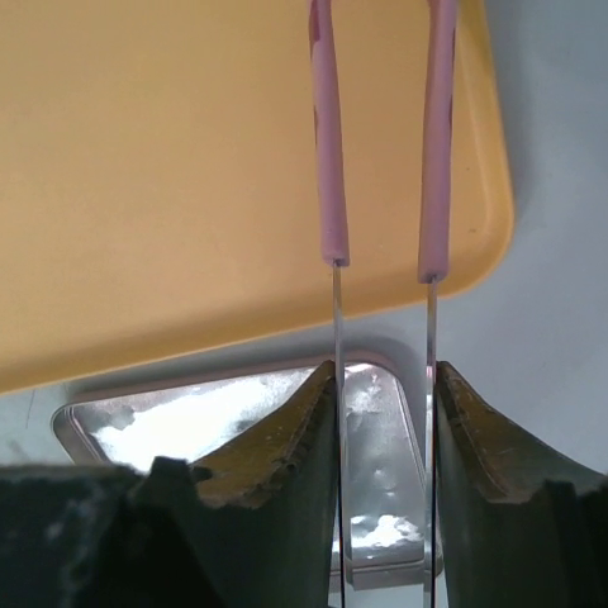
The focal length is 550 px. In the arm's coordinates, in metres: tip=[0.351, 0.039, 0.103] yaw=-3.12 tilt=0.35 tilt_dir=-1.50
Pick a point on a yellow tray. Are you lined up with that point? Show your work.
Yellow tray: pixel (81, 215)
Spot straight below the gripper: (390, 234)
Offset right in the image ≈ -0.129 m
Offset up in the image ≈ 0.010 m
Image right, in the arm's axes = (cos(yaw), sin(yaw)) = (cos(-3.12), sin(-3.12)) = (-1.000, -0.022)
Image up, in the arm's axes = (-sin(yaw), cos(yaw)) = (0.022, -1.000)
Move = offset right · image right + offset up · image up = -0.129 · (-1.000, -0.022) + 0.010 · (0.022, -1.000) = (0.129, -0.007) m
New position = tip + move = (0.351, 0.039) + (0.129, -0.007) = (0.480, 0.032) m
Distance to move = √(0.129² + (-0.007)²) = 0.129 m
Lined up (within 0.02 m)? 0.129 ≥ 0.02, so no
